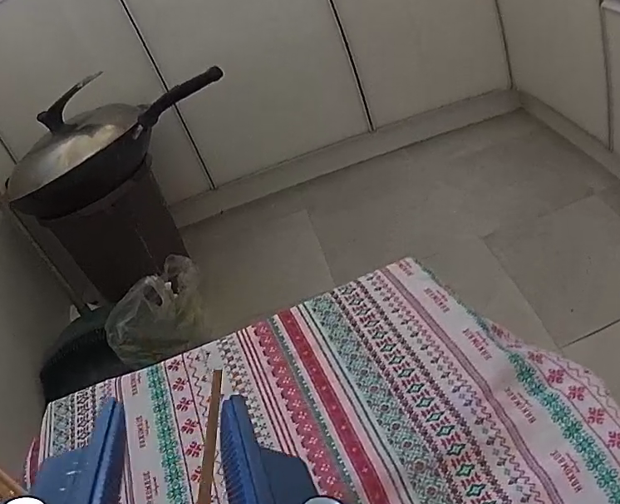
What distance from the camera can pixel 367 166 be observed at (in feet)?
4.108

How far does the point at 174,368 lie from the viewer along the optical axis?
50.7 centimetres

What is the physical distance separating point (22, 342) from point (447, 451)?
808 millimetres

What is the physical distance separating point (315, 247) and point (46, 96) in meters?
0.660

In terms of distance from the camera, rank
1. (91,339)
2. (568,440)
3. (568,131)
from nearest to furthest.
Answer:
1. (568,440)
2. (91,339)
3. (568,131)

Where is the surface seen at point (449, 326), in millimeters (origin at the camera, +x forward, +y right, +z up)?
(456, 130, -65)

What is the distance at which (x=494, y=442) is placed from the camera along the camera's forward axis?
1.176 feet

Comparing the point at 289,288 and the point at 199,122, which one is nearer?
the point at 289,288

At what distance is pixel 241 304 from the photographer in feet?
3.239

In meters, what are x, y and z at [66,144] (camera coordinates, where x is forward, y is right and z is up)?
(0.798, -0.408, 0.193)

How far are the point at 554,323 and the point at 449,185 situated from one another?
0.444m

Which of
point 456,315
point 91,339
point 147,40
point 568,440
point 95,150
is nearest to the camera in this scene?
point 568,440

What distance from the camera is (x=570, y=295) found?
0.776m

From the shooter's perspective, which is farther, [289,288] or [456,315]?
[289,288]

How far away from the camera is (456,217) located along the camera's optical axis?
3.324 ft

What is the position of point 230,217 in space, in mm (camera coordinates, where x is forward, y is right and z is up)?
(1245, -193, 85)

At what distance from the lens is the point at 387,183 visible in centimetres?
117.8

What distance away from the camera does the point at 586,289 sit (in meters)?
0.775

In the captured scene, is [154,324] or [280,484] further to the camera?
[154,324]

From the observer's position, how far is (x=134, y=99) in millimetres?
1023

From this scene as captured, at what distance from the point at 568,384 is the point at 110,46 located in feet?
3.259

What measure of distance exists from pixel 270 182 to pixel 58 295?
56.5cm

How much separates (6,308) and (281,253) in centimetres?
56.8
